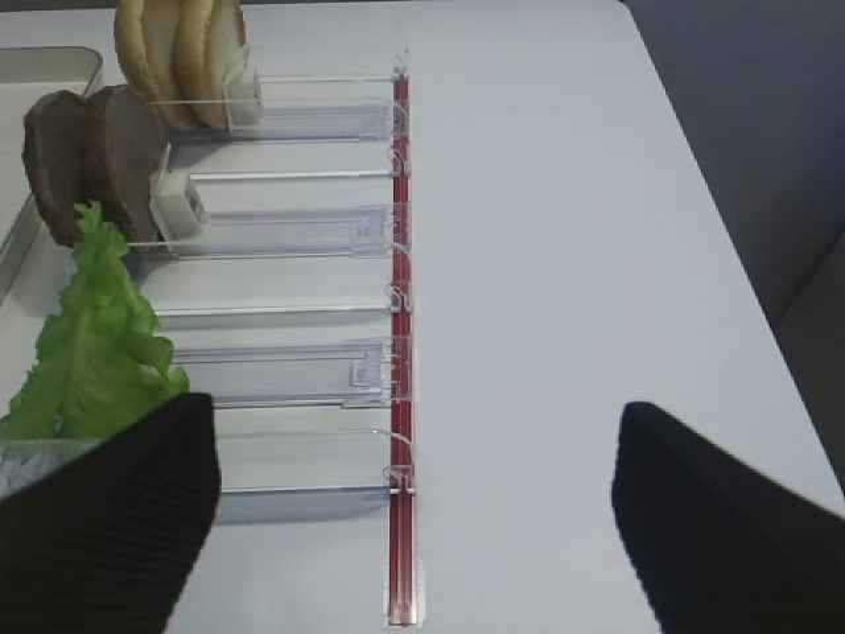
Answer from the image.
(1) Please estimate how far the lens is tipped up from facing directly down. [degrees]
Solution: 37°
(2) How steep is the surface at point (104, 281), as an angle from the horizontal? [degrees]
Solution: 60°
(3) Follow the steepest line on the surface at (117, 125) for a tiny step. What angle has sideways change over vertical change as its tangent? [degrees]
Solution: 4°
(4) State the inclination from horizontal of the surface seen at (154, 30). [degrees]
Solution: 67°
